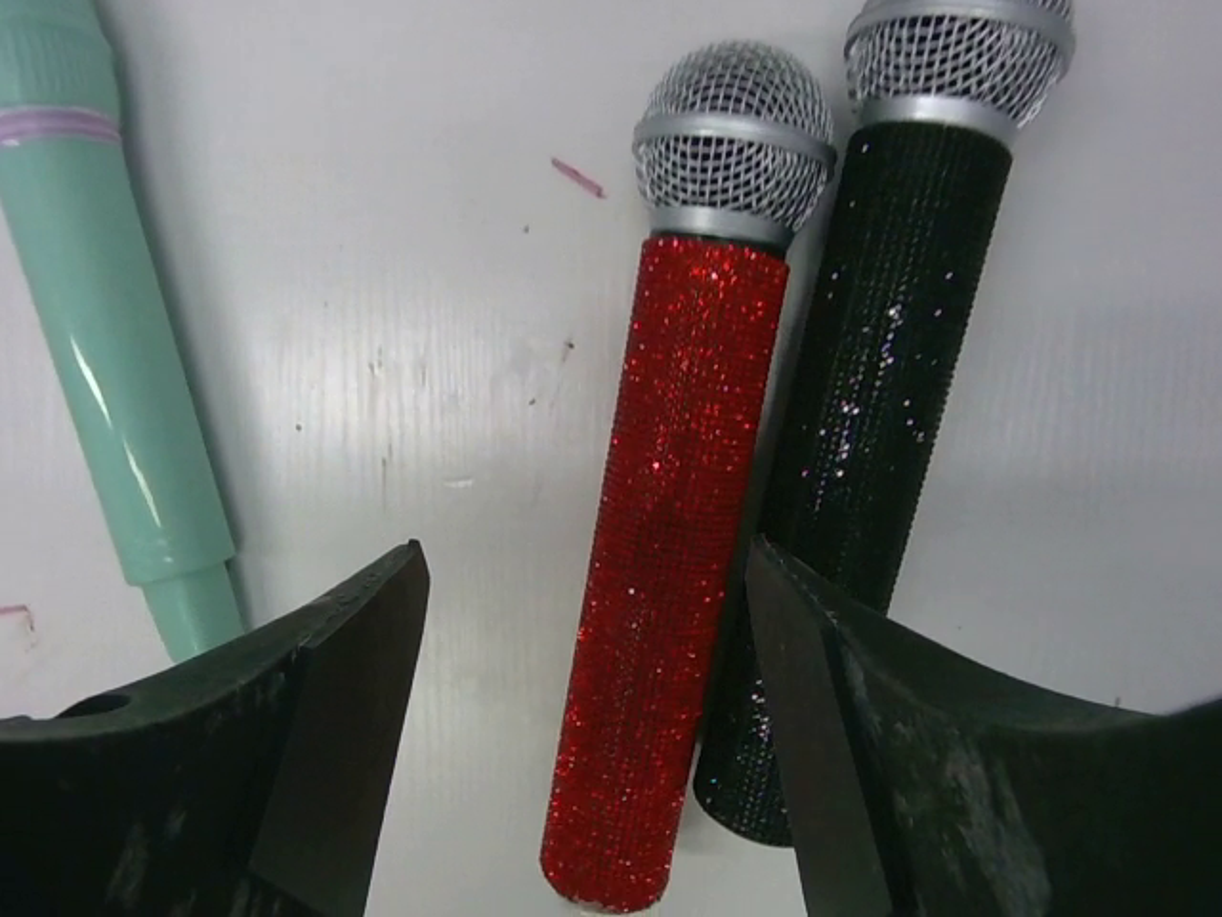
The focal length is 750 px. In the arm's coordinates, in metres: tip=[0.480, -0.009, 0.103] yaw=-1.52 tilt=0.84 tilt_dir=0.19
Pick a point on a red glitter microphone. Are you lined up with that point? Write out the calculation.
Red glitter microphone: pixel (732, 144)
Going straight down, the gripper lands at: (619, 531)
Error right in the picture ≈ 0.030 m
Error up in the picture ≈ 0.091 m
Picture right, in the arm's axes = (cos(yaw), sin(yaw)) = (cos(-1.52), sin(-1.52)) = (0.051, -0.999)
Picture up, in the arm's axes = (-sin(yaw), cos(yaw)) = (0.999, 0.051)
Move = error right × picture right + error up × picture up = 0.030 × (0.051, -0.999) + 0.091 × (0.999, 0.051) = (0.092, -0.025) m
Goal = tip + move = (0.480, -0.009) + (0.092, -0.025) = (0.572, -0.034) m
Distance to move = √(0.092² + (-0.025)²) = 0.095 m
Lined up (within 0.02 m)? 0.095 ≥ 0.02, so no
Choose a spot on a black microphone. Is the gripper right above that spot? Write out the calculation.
Black microphone: pixel (948, 75)
Going straight down, the gripper lands at: (619, 531)
Error right in the picture ≈ 0.077 m
Error up in the picture ≈ 0.103 m
Picture right, in the arm's axes = (cos(yaw), sin(yaw)) = (cos(-1.52), sin(-1.52)) = (0.051, -0.999)
Picture up, in the arm's axes = (-sin(yaw), cos(yaw)) = (0.999, 0.051)
Move = error right × picture right + error up × picture up = 0.077 × (0.051, -0.999) + 0.103 × (0.999, 0.051) = (0.107, -0.072) m
Goal = tip + move = (0.480, -0.009) + (0.107, -0.072) = (0.587, -0.081) m
Distance to move = √(0.107² + (-0.072)²) = 0.129 m
Lined up (within 0.02 m)? 0.129 ≥ 0.02, so no
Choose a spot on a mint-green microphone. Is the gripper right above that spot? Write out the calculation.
Mint-green microphone: pixel (65, 190)
Going straight down, the gripper lands at: (619, 531)
Error right in the picture ≈ -0.159 m
Error up in the picture ≈ 0.097 m
Picture right, in the arm's axes = (cos(yaw), sin(yaw)) = (cos(-1.52), sin(-1.52)) = (0.051, -0.999)
Picture up, in the arm's axes = (-sin(yaw), cos(yaw)) = (0.999, 0.051)
Move = error right × picture right + error up × picture up = -0.159 × (0.051, -0.999) + 0.097 × (0.999, 0.051) = (0.089, 0.164) m
Goal = tip + move = (0.480, -0.009) + (0.089, 0.164) = (0.569, 0.155) m
Distance to move = √(0.089² + 0.164²) = 0.187 m
Lined up (within 0.02 m)? 0.187 ≥ 0.02, so no
